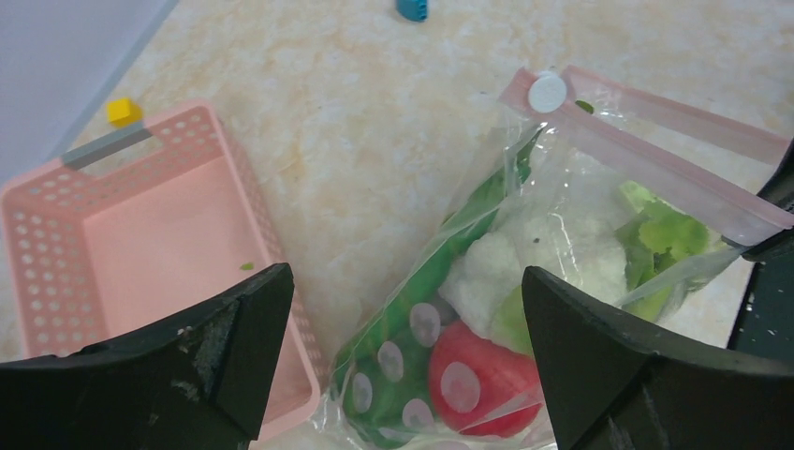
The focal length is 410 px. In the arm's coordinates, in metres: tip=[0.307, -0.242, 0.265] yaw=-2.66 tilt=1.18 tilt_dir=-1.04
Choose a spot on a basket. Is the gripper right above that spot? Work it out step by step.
Basket: pixel (136, 239)
Where the gripper would land: (433, 324)
Gap right in the picture ≈ -0.313 m
Gap up in the picture ≈ 0.087 m
Picture right, in the arm's axes = (cos(yaw), sin(yaw)) = (cos(-2.66), sin(-2.66)) = (-0.886, -0.463)
Picture up, in the arm's axes = (-sin(yaw), cos(yaw)) = (0.463, -0.886)
Move = gap right × picture right + gap up × picture up = -0.313 × (-0.886, -0.463) + 0.087 × (0.463, -0.886) = (0.318, 0.068) m
Target = tip + move = (0.307, -0.242) + (0.318, 0.068) = (0.625, -0.174) m
Length of the move = √(0.318² + 0.068²) = 0.325 m
Lined up (within 0.02 m)? 0.325 ≥ 0.02, so no
